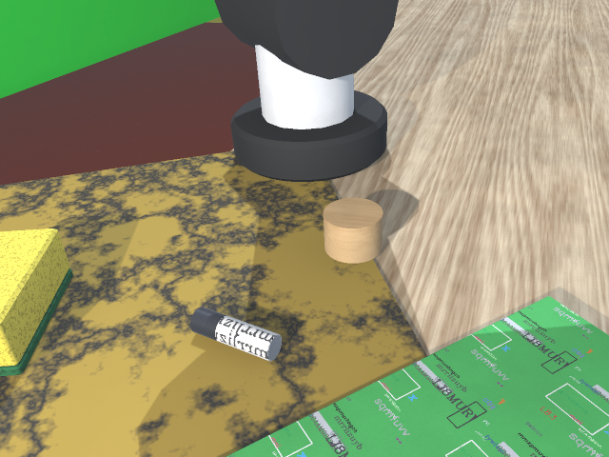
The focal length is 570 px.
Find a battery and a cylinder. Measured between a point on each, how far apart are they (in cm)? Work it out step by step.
Battery: pixel (236, 333), depth ≈ 29.3 cm
Cylinder: pixel (353, 229), depth ≈ 34.6 cm
Offset across the image ≈ 8.4 cm
Depth offset = 34.6 − 29.3 = 5.3 cm
Distance = √(offset across the image² + depth offset²) = √(8.4² + 5.3²) = 9.9 cm
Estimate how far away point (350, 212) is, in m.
0.36
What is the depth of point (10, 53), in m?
3.66
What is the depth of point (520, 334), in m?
0.28
